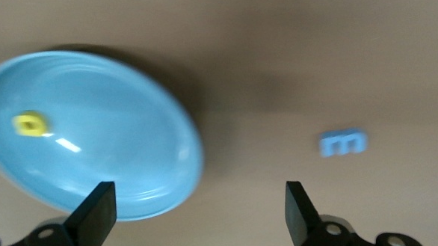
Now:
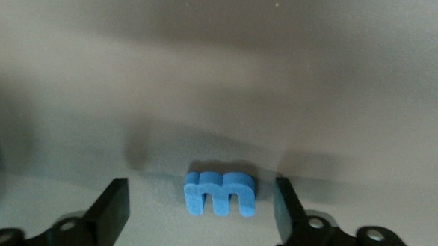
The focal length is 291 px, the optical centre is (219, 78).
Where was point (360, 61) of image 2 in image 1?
[424, 55]
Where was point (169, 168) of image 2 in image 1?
[313, 129]
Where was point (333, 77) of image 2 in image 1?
[409, 65]
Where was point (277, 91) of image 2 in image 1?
[378, 77]
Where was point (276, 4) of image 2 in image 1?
[378, 35]
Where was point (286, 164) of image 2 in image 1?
[383, 117]
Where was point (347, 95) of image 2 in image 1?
[418, 73]
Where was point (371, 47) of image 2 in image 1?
[430, 47]
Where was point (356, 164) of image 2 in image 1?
[424, 111]
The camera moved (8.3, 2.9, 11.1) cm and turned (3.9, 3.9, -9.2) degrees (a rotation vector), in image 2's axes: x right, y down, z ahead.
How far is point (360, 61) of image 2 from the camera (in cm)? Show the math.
Same point in image 1: (424, 55)
Lens distortion: small
Without the rotation = (424, 55) rotated by (-3.9, -3.9, 9.2) degrees = (395, 105)
Disparity in y = 105 − 61 = 44 px
Pixels from centre = 105 − 78 = 27 px
Depth = (focal length × move down − pixels from centre × move ahead) / disparity = (291 × 2.9 − 27 × 11.1) / 44 = (843.9 − 299.7) / 44 = 544.2 / 44 = 12.4 cm
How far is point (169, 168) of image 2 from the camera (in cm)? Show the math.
Same point in image 1: (313, 129)
Lens distortion: small
Without the rotation = (313, 129) rotated by (-3.9, -3.9, 9.2) degrees = (282, 161)
Disparity in x = 282 − 169 = 113 px
Pixels from centre = 282 − 219 = 63 px
Depth = (focal length × move right − pixels from centre × move ahead) / disparity = (291 × 8.3 − 63 × 11.1) / 113 = (2415.3 − 699.3) / 113 = 1716 / 113 = 15.2 cm
